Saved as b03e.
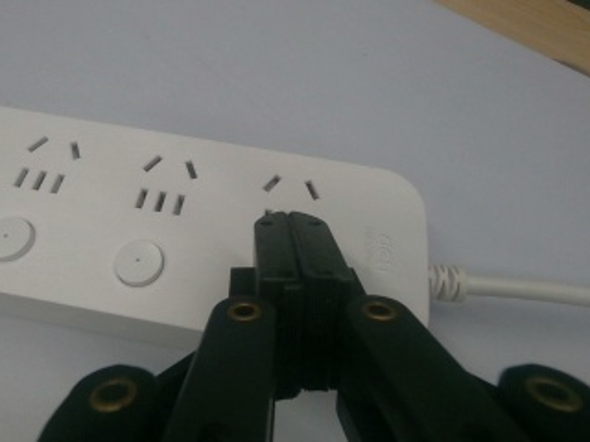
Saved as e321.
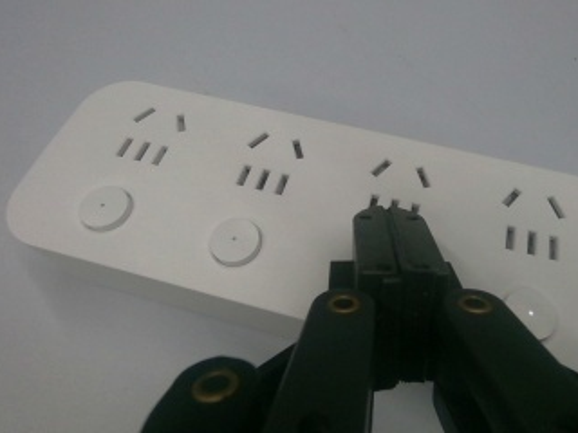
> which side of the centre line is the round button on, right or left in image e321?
left
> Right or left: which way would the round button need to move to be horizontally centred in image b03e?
right
